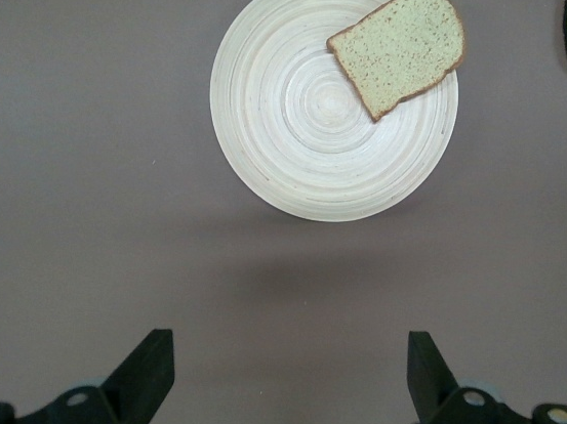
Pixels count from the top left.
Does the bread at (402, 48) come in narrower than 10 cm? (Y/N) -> N
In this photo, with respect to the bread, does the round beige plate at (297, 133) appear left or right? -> left
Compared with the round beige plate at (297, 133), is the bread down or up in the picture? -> up
